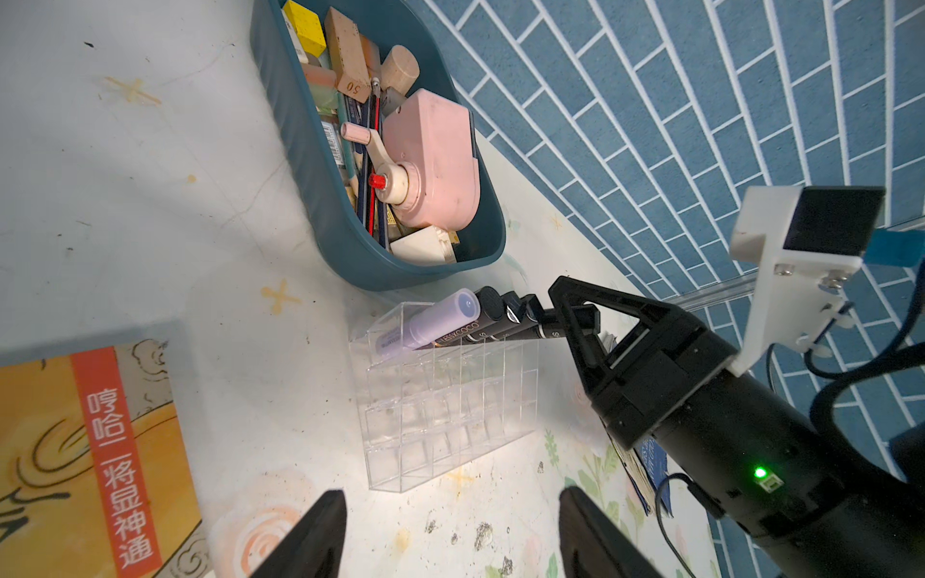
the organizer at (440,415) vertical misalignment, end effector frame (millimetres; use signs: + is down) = 103
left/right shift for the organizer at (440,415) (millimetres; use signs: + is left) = 9
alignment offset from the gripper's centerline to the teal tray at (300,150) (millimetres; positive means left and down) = (98, -79)
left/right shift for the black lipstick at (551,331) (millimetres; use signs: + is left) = -65
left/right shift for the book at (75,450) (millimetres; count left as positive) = 141
